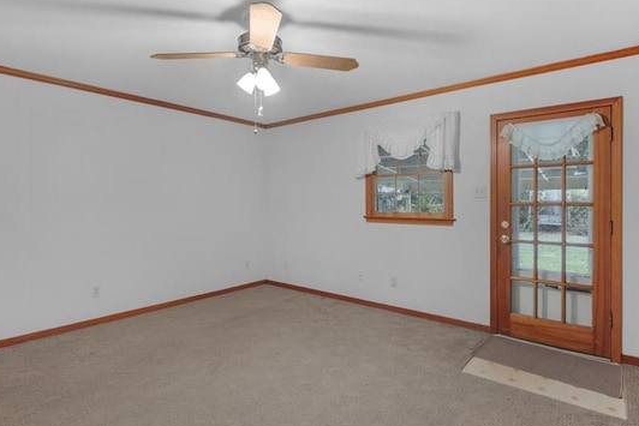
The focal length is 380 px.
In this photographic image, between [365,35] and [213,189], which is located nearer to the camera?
[365,35]

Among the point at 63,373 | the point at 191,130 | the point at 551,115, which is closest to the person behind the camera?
the point at 63,373

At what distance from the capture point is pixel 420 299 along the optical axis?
3974 mm

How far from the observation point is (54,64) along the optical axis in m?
2.98

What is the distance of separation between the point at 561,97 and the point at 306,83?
2.16 m

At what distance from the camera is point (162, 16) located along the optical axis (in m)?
2.20

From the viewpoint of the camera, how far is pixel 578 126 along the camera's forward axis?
3009 millimetres

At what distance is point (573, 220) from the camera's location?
315cm

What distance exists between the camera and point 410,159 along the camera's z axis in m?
4.10

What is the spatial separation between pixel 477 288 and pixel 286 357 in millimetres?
1880

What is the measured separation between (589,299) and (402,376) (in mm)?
1685

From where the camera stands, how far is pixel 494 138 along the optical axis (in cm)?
345

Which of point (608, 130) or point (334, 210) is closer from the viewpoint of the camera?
point (608, 130)

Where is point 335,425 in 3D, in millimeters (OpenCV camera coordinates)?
(87, 1173, 2146)

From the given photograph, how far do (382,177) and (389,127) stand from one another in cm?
56

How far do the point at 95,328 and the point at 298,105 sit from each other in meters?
3.09

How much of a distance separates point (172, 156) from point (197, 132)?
18.2 inches

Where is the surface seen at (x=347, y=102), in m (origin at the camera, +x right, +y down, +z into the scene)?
(0.31, -1.25, 4.23)

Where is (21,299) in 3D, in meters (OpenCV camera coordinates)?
(-2.58, 0.74, 3.24)

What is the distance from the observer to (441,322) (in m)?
3.82

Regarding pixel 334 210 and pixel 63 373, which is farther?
pixel 334 210

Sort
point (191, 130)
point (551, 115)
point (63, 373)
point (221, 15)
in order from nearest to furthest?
point (221, 15)
point (63, 373)
point (551, 115)
point (191, 130)

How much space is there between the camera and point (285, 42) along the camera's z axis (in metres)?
2.57
